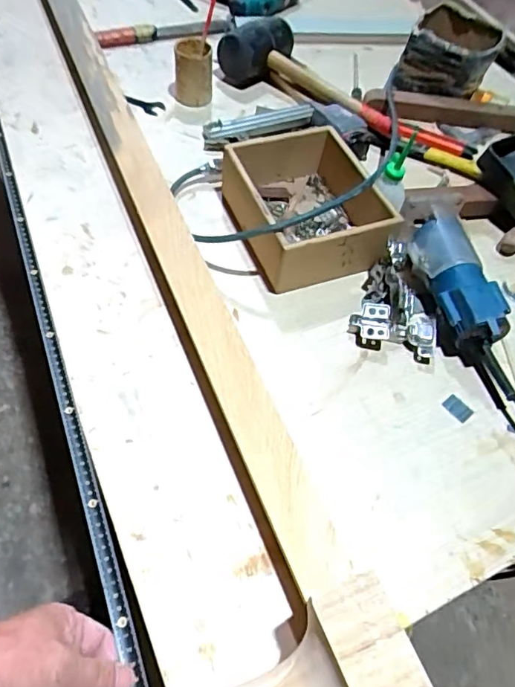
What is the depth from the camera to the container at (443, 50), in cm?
95.0
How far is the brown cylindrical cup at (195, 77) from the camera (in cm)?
87.1
